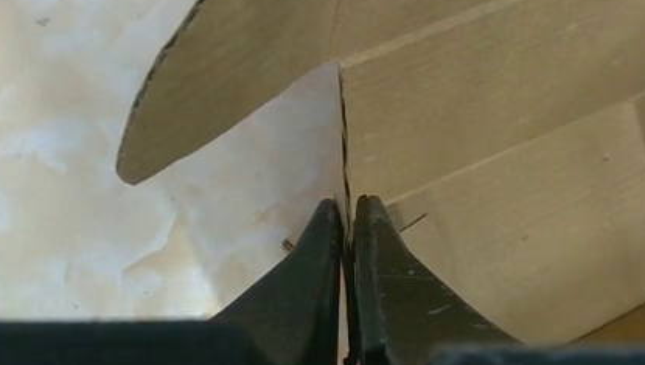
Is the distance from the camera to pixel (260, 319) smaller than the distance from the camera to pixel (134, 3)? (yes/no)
Yes
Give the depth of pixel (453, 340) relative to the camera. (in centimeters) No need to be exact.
8 cm
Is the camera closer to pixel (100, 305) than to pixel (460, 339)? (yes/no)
No
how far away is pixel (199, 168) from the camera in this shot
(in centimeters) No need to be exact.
25 cm
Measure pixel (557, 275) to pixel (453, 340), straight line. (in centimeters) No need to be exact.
22 cm
